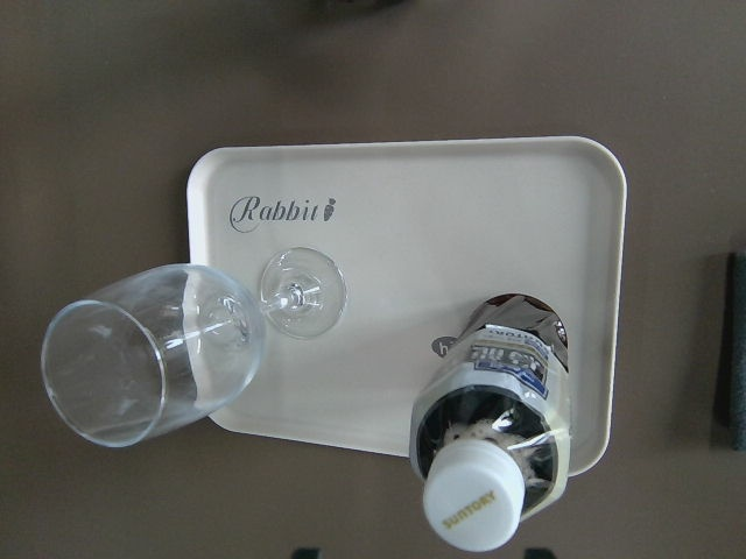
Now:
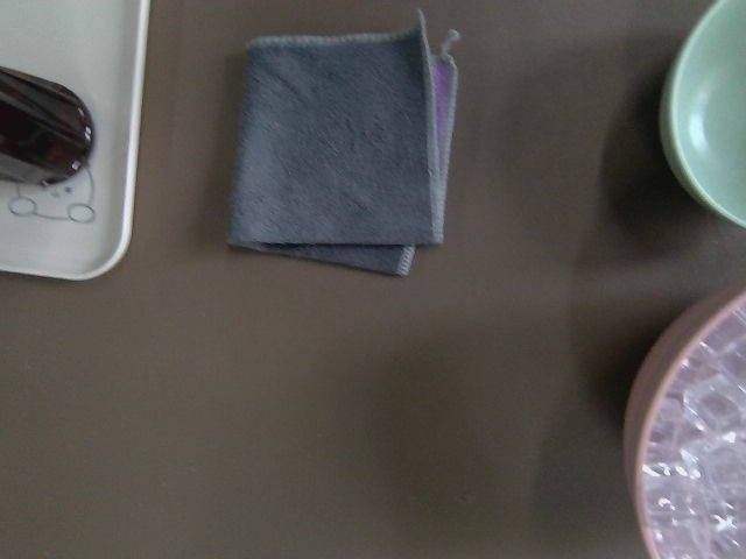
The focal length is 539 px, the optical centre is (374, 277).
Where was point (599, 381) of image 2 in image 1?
out of view
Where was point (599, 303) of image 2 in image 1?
out of view
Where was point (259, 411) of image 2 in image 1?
out of view
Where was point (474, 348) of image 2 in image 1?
out of view
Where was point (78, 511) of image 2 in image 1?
out of view
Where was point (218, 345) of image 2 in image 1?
out of view
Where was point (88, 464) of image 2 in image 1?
out of view
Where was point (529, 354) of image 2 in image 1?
out of view
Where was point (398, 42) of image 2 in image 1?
out of view
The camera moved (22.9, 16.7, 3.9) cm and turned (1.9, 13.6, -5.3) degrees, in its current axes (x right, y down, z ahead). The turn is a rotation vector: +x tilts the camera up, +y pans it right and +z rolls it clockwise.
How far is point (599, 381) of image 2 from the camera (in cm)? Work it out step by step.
In image 1: out of view, so can't triangulate
Depth by eye ≈ 32.3 cm
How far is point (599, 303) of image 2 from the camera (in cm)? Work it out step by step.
In image 1: out of view, so can't triangulate
Depth by eye ≈ 31.9 cm
